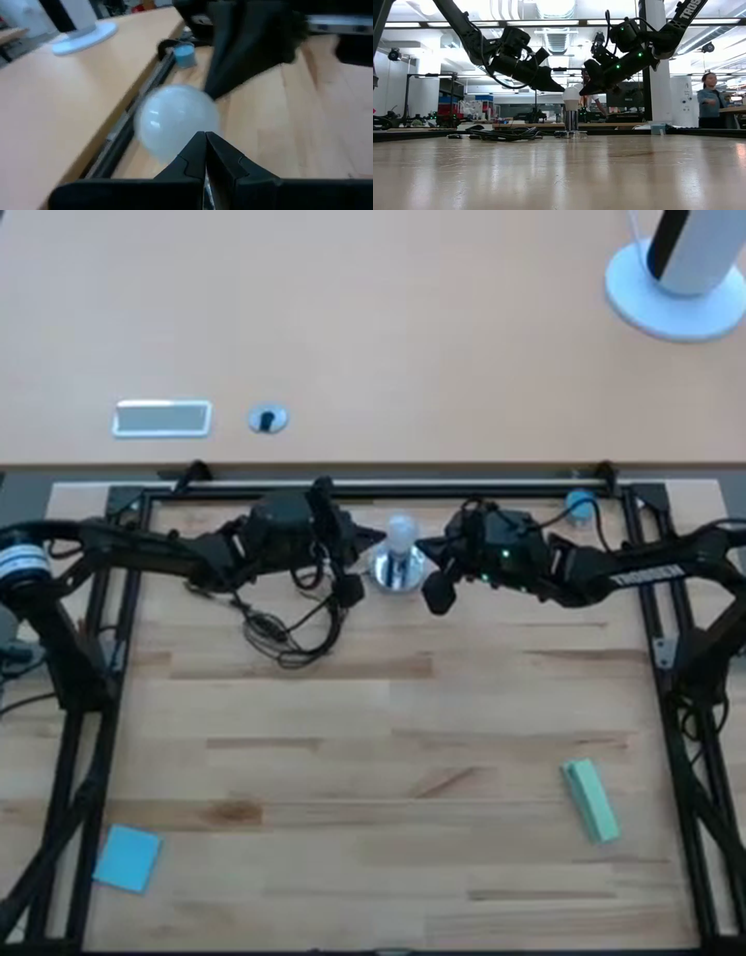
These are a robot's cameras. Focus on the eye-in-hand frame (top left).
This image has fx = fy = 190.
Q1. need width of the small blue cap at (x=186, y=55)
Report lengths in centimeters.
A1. 4.8 centimeters.

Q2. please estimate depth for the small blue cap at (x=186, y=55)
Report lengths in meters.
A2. 0.435 meters.

